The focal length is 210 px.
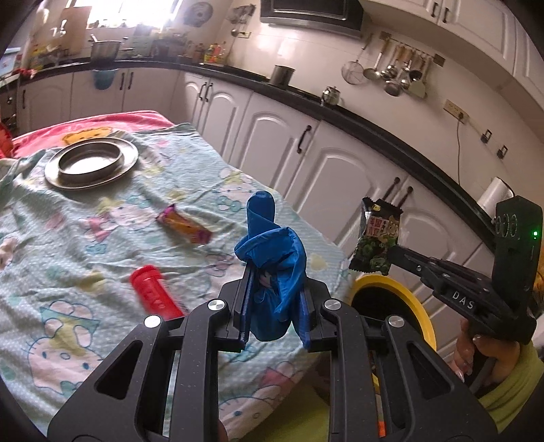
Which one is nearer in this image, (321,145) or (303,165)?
(321,145)

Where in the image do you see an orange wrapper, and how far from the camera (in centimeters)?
(185, 228), 24.2 centimeters

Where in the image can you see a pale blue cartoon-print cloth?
[68, 258]

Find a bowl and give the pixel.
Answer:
(90,165)

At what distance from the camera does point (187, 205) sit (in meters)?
0.301

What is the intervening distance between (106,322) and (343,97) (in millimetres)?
1468

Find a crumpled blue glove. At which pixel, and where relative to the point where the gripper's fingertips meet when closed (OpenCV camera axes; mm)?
[272,252], offset (1, -17, -26)

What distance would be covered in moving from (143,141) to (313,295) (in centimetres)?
46.4

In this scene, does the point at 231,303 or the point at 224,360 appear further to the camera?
the point at 224,360

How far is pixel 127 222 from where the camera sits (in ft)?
0.747

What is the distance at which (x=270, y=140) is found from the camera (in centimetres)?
92.1

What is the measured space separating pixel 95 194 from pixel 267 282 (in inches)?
11.74

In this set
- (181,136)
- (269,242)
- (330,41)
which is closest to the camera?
(269,242)

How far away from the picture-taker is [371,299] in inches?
16.60

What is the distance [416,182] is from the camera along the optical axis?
23.16 inches

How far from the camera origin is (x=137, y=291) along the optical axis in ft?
0.522

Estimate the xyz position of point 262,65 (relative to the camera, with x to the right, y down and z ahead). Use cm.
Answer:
(-7.8, -125.4, 140.4)

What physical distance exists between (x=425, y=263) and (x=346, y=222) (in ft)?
2.266

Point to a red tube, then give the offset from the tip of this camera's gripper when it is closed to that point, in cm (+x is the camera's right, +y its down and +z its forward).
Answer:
(153, 292), offset (-10.6, 3.4, 2.7)

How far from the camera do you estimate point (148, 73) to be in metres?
1.027

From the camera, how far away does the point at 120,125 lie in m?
0.435

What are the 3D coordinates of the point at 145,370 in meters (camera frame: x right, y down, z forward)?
(-0.036, 0.044, 0.040)
